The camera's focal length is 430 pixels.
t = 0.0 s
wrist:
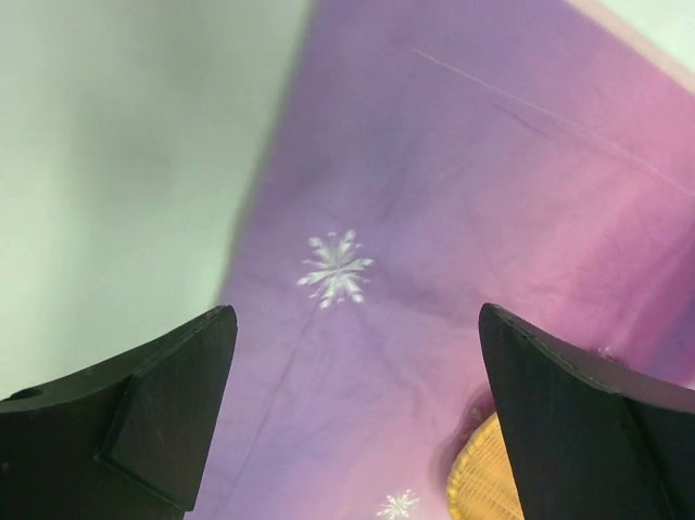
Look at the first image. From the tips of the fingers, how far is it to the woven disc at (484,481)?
0.256 metres

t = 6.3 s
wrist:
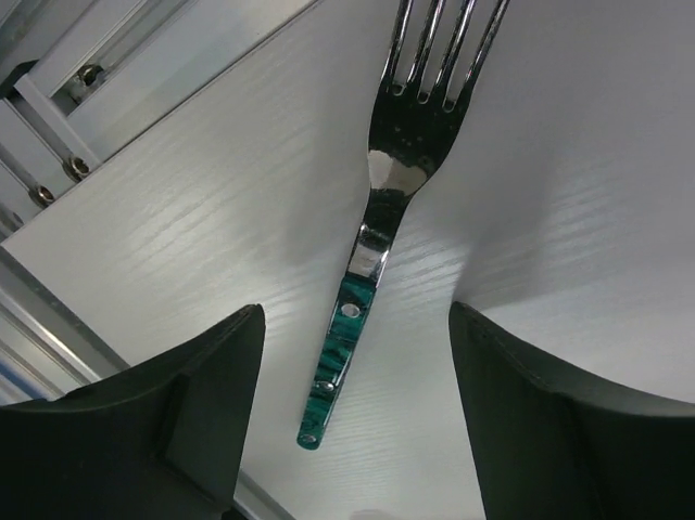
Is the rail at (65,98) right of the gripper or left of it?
left

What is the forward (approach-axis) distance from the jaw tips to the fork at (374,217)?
0.011 metres

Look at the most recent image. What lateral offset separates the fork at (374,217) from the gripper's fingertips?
0.006 metres to the right

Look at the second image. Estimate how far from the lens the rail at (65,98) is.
0.147 metres

